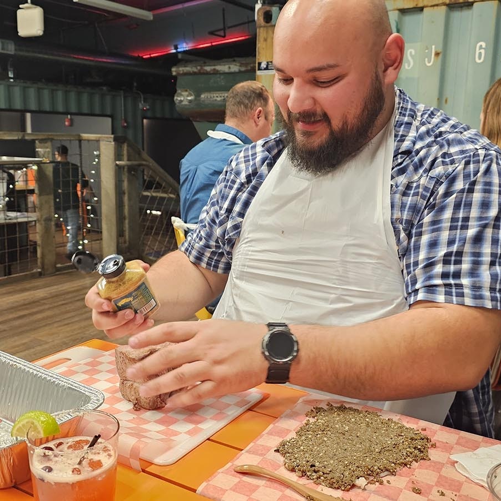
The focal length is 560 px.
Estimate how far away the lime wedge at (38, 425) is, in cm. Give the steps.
Endpoints: (10, 433), (58, 424)
Real size ≈ 7.9 cm
Apparent size = √((58 − 10)² + (433 − 424)²) = 49 px
Distance = focal length × real size ÷ apparent size = 560 × 7.9 ÷ 49 = 90.3 cm
